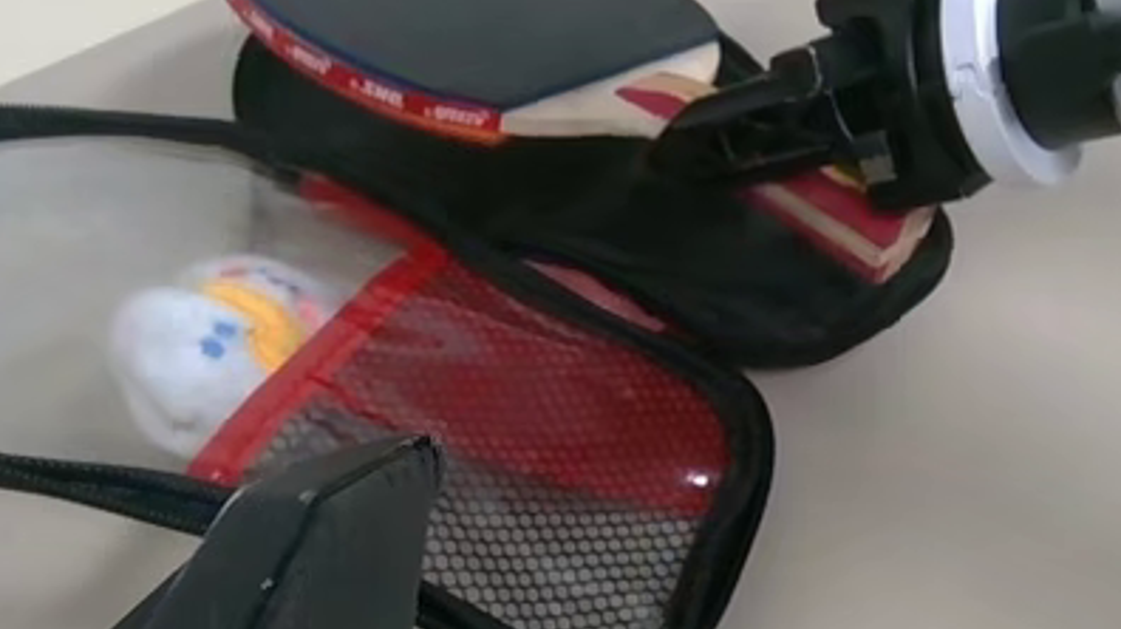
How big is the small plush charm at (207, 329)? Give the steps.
Real size ≈ 5.2 cm
Endpoints: (131, 409), (275, 261)
Size in pixels = √((275 − 131)² + (409 − 261)²) = 206 px
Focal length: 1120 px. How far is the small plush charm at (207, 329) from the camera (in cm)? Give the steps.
Distance = focal length × real size / size in pixels = 1120 × 5.2 / 206 = 28.3 cm
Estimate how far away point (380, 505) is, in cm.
8.8
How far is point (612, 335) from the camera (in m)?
0.297
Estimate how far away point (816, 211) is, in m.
0.313
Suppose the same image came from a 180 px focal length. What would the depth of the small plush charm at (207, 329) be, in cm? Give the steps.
Distance = focal length × real size / size in pixels = 180 × 5.2 / 206 = 4.5 cm
